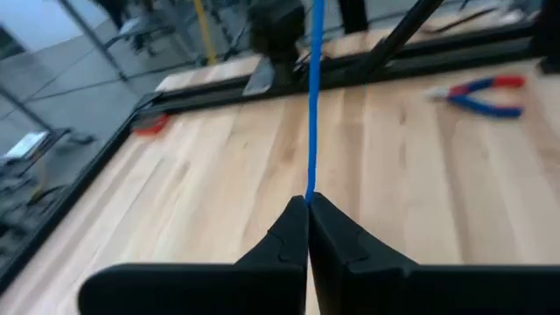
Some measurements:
camera distance: the surface at x=374, y=108 less than the surface at x=148, y=17? (Y/N)
Answer:
Y
camera distance: the surface at x=96, y=130 less than the surface at x=377, y=122? (Y/N)
Answer:
N
camera distance: the surface at x=248, y=90 less than the surface at x=114, y=73? (Y/N)
Answer:
Y
